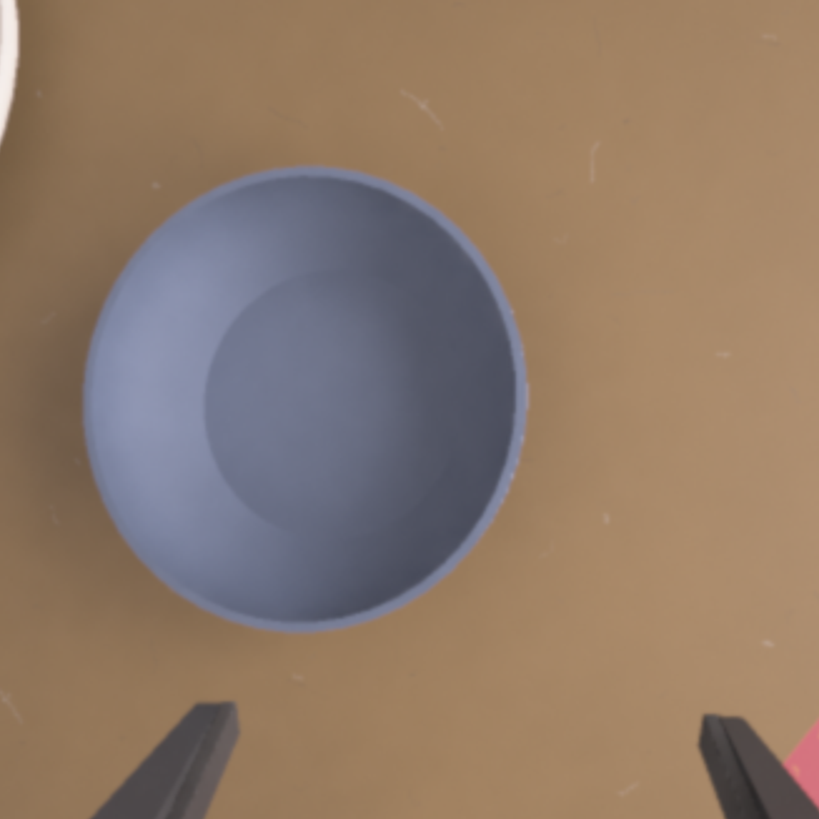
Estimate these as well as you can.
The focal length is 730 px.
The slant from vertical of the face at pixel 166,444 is 49 deg.
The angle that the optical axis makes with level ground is 76 deg.
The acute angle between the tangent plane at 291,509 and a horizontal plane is 0 deg.
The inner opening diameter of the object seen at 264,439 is 10 centimetres.
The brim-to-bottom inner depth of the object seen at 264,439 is 2 centimetres.
